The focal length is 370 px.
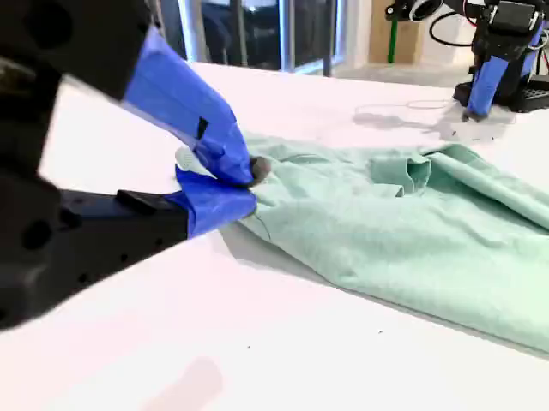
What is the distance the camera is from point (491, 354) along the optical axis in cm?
14.2

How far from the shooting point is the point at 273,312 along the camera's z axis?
159 mm

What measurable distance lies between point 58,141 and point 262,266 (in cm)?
28.0

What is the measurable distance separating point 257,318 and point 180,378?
3.7 centimetres

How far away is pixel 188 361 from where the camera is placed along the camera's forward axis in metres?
0.139

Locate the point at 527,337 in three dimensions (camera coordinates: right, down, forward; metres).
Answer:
(0.089, 0.059, 0.144)

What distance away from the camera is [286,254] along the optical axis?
0.196 meters

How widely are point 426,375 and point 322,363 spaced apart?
3.7cm

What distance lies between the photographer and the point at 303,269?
0.609 ft

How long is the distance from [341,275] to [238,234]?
0.069 metres

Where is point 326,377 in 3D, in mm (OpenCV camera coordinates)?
(12, 70, 132)

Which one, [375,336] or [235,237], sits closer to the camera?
[375,336]

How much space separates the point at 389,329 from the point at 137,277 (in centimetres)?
11.9

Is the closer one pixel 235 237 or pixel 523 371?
pixel 523 371

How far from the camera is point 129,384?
131 mm

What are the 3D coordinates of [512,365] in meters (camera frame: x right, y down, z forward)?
(0.079, 0.067, 0.138)

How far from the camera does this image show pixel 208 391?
12.8 centimetres

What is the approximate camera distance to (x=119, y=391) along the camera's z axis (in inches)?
5.06

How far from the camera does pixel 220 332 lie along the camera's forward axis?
0.150m

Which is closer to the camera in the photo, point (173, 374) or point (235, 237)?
point (173, 374)
